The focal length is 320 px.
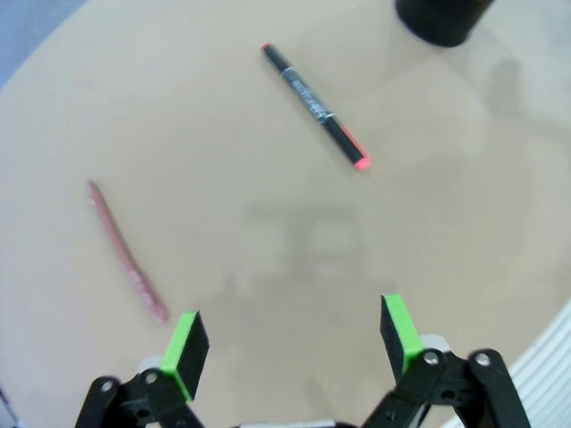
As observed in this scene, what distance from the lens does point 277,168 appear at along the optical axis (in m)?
0.25

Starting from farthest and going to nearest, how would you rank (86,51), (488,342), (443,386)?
(86,51) → (488,342) → (443,386)

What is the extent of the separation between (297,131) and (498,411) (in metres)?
0.23

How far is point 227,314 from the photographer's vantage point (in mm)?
250

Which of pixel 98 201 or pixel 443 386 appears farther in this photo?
pixel 98 201

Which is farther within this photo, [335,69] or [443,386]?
[335,69]

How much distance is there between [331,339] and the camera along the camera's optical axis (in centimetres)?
24.6

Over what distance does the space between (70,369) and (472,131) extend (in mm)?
448

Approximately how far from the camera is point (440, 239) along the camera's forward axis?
24.5 centimetres

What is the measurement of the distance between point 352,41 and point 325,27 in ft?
0.10

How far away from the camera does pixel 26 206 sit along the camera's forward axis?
0.26m

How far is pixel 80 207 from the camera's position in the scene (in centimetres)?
26.0

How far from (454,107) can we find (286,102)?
14.8cm

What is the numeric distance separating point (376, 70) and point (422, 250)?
0.515 ft

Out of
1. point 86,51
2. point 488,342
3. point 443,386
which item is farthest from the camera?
point 86,51

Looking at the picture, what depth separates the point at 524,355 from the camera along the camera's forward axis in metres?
0.24

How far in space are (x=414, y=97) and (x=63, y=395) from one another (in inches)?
17.96

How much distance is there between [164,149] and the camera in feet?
0.85

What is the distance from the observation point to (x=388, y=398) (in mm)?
78

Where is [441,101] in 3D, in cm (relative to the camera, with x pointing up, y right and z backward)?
(10.6, 13.4, -24.9)

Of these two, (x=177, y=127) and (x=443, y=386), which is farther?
(x=177, y=127)

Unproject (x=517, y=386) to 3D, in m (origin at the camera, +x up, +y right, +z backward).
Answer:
(-0.166, 0.231, -0.237)

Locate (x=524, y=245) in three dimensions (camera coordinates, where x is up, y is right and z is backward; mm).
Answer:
(-22, 215, -241)
